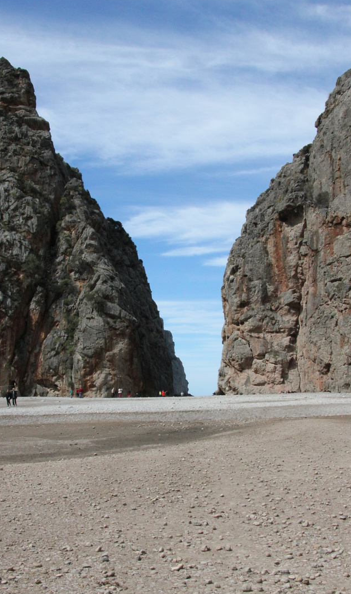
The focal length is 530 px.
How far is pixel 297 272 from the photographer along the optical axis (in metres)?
46.7

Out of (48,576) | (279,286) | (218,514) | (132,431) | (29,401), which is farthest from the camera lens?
(279,286)

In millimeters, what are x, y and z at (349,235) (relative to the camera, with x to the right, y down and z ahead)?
(13365, -4697, 40876)

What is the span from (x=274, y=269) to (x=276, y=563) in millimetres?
41671

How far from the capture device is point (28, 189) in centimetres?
6203

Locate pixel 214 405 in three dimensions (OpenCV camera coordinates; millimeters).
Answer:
(2036, 5619, 27496)

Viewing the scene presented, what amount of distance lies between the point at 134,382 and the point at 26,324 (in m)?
13.8

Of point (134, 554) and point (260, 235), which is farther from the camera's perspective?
point (260, 235)

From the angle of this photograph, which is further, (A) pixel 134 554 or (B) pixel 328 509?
(B) pixel 328 509

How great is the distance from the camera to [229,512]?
32.9 ft

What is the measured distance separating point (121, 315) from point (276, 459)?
41.7 meters

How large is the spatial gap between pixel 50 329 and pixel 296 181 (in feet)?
97.8

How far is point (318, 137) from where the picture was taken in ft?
157

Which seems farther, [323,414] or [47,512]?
[323,414]

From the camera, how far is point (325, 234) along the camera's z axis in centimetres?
4325

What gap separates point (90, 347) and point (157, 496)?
140 ft

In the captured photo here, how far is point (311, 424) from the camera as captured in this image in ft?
59.3

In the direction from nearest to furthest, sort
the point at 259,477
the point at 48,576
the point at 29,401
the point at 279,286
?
the point at 48,576
the point at 259,477
the point at 29,401
the point at 279,286

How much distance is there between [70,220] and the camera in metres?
61.5

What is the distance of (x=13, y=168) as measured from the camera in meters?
62.8

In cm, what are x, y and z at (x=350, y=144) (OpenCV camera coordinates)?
(1407, -1232, 4293)

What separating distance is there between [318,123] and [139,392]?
105 feet

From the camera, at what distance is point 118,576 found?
746cm
